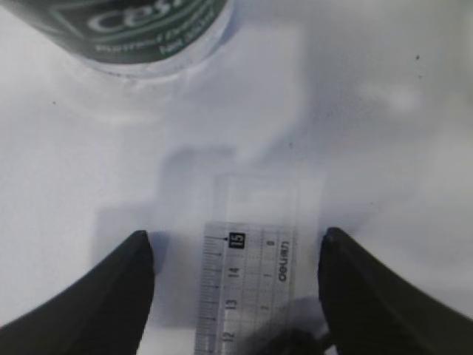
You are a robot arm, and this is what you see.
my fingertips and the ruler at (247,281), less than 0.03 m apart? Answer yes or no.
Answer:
Yes
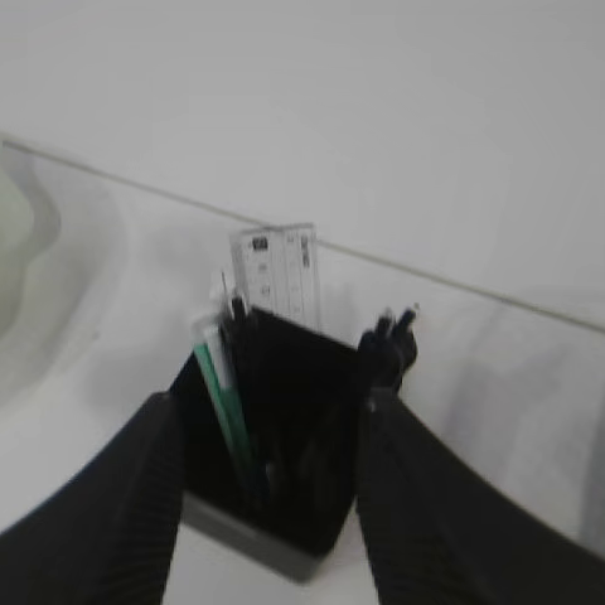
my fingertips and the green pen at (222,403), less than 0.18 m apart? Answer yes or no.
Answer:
Yes
